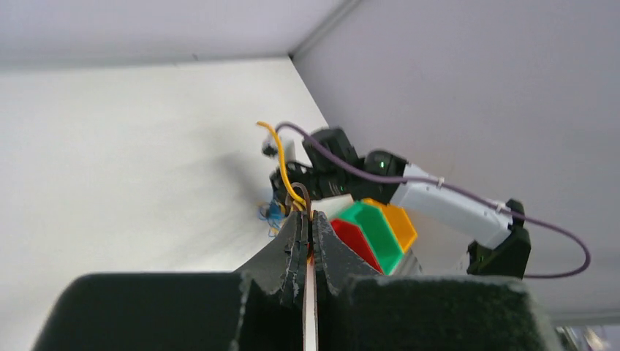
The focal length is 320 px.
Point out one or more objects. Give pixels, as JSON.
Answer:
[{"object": "yellow wire", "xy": [281, 161]}]

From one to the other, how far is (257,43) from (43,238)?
60.9 centimetres

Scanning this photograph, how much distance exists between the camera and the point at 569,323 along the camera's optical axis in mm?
834

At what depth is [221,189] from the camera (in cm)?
62.0

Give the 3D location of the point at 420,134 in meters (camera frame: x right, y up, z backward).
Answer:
(0.298, 0.122, -0.888)

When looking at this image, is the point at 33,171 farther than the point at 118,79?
No

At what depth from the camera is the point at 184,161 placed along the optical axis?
58.8 cm

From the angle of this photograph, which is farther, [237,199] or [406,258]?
[406,258]

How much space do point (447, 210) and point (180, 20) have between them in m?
0.565

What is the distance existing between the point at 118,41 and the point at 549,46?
0.849m

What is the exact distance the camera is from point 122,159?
512mm

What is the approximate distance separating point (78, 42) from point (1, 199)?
260 mm

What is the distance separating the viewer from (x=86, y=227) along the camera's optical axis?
44.2 cm

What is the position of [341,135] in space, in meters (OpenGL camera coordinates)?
(0.044, 0.071, -0.527)

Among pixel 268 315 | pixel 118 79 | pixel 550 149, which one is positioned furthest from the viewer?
pixel 550 149

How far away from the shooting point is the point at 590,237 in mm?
755

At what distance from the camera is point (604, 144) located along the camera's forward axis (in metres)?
0.675

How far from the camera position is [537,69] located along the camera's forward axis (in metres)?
0.693
